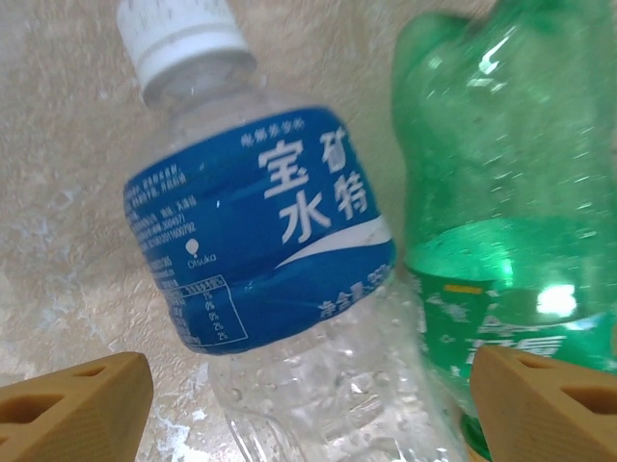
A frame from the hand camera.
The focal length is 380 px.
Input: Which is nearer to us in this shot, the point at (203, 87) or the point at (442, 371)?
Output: the point at (203, 87)
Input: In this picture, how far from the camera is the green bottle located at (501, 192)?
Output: 9.8 centimetres
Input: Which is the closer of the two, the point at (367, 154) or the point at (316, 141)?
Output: the point at (316, 141)
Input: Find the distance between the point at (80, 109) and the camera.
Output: 13.0 centimetres
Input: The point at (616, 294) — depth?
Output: 9.7 centimetres
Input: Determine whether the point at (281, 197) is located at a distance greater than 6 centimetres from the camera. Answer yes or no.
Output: yes
